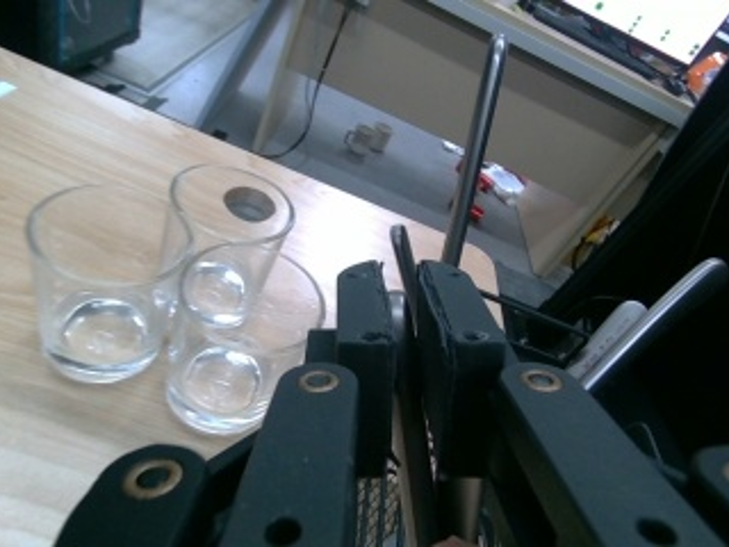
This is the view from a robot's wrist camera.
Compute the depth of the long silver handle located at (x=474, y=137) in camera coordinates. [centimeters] 17.8 cm
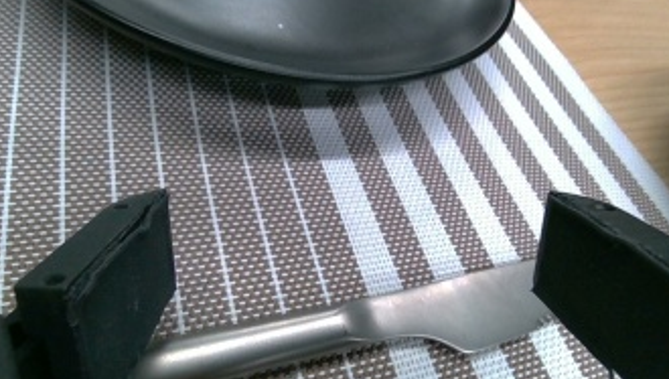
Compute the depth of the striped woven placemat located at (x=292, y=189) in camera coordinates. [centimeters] 13.6 cm
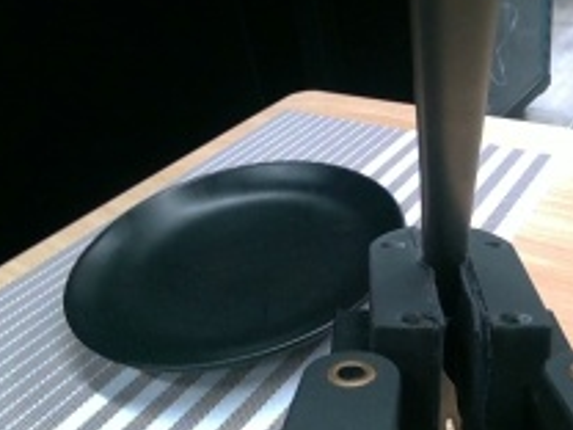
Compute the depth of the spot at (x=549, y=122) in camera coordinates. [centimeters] 190.7 cm
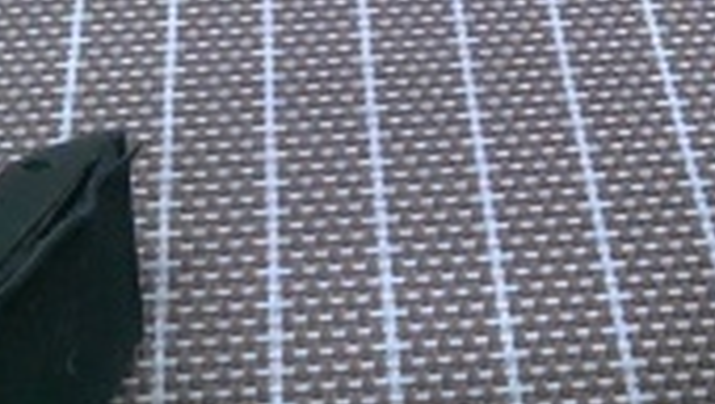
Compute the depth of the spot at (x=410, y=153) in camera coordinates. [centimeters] 11.3 cm
